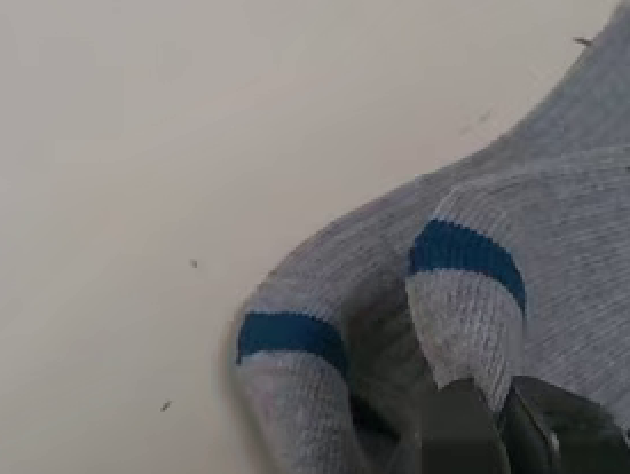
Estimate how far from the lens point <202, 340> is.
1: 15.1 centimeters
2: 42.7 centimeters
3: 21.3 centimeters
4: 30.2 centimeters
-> 1
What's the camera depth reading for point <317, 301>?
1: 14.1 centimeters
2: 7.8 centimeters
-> 1
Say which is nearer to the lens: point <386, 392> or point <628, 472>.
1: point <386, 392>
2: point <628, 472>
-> 2
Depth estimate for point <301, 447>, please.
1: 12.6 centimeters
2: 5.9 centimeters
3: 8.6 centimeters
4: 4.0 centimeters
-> 1
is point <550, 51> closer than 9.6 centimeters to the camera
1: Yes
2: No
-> 2
